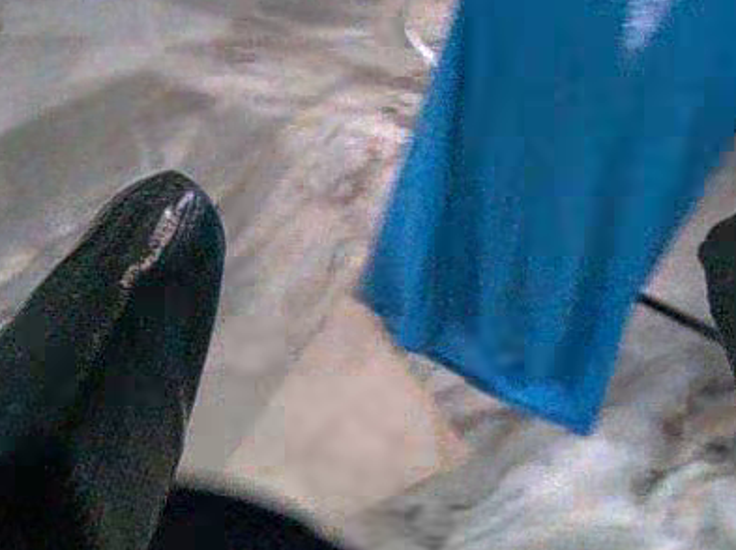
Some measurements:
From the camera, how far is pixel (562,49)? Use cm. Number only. 60.4
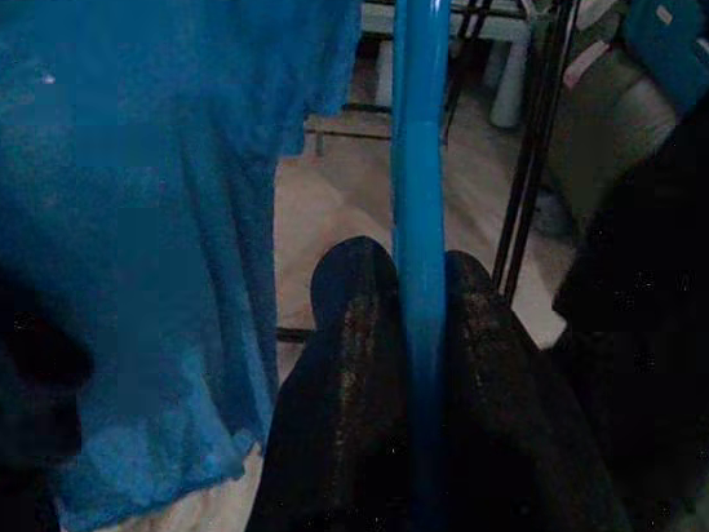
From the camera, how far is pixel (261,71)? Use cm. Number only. 31.6
